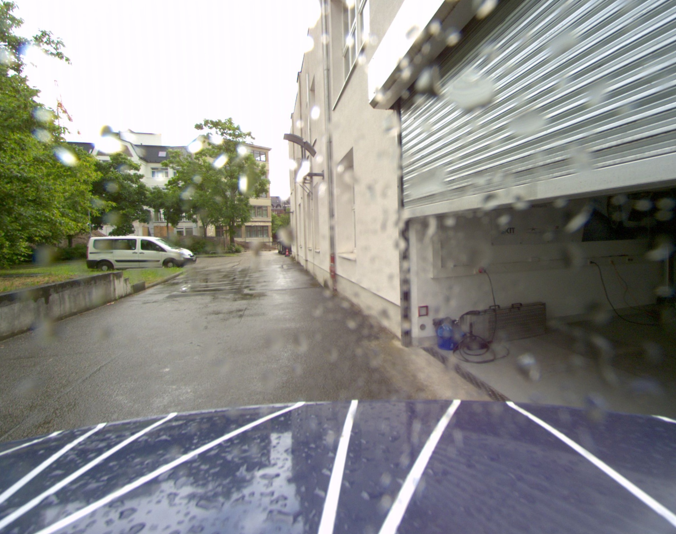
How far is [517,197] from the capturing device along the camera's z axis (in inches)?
74.7

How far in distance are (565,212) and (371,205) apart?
3440 millimetres

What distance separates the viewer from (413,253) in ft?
12.7

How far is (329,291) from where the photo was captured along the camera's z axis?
336 inches

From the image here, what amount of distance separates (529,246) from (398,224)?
206 centimetres

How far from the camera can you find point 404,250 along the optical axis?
387cm

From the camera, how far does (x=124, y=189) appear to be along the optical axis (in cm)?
2889

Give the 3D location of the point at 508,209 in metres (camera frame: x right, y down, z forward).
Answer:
(1.18, -0.39, 1.99)

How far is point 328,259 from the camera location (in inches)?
328

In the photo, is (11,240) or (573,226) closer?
(573,226)

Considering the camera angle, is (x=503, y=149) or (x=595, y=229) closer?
(x=595, y=229)

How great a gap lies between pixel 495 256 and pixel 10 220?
423 inches

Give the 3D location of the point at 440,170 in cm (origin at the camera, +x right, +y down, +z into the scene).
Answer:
(98, -92, 277)

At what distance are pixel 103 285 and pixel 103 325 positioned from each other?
2.03 metres

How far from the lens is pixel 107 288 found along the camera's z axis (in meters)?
8.30

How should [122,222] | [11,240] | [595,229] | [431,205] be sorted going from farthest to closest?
[122,222] > [11,240] > [431,205] > [595,229]

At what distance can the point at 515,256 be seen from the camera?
418cm

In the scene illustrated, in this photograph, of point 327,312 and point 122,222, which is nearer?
point 327,312

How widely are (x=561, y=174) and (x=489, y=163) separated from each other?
1.94 feet

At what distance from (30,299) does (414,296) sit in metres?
6.74

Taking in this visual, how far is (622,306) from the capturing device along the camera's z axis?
469 cm

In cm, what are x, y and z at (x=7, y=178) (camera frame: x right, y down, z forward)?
(-718, -196, 696)

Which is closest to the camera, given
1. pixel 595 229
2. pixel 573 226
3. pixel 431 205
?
pixel 595 229
